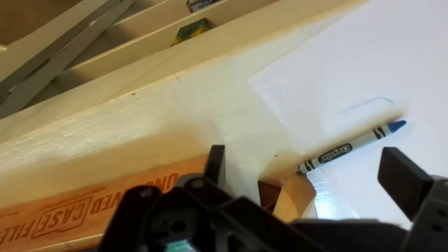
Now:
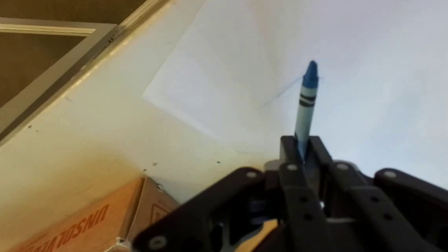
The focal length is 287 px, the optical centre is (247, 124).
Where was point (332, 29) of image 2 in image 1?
[411, 73]
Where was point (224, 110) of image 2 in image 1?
[301, 115]
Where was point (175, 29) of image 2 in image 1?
[293, 45]
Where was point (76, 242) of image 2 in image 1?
hidden
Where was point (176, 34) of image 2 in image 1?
[292, 49]
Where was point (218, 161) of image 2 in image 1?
[276, 155]
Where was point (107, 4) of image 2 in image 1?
out of view
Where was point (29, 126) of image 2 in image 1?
[133, 93]
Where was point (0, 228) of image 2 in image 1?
[59, 173]
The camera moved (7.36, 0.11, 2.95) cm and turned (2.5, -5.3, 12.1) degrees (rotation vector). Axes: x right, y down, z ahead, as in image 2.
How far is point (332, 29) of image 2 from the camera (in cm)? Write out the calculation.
Match in image 1: (411, 73)
Lens distortion: small
Corrected for the turn = (411, 73) rotated by (-2.5, 5.3, -12.1) degrees = (432, 46)
Parallax in x = 432 - 332 = 100 px
Pixels from centre = 432 - 247 = 185 px
Depth = (focal length * move right - pixels from centre * move ahead) / parallax = (287 * 7.36 - 185 * 2.95) / 100 = (2112.32 - 545.75) / 100 = 1566.57 / 100 = 15.7 cm
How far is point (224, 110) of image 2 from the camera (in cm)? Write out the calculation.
Match in image 1: (301, 115)
Lens distortion: small
Corrected for the turn = (301, 115) rotated by (-2.5, 5.3, -12.1) degrees = (327, 113)
Parallax in x = 327 - 224 = 103 px
Pixels from centre = 327 - 247 = 80 px
Depth = (focal length * move right - pixels from centre * move ahead) / parallax = (287 * 7.36 - 80 * 2.95) / 103 = (2112.32 - 236) / 103 = 1876.32 / 103 = 18.2 cm
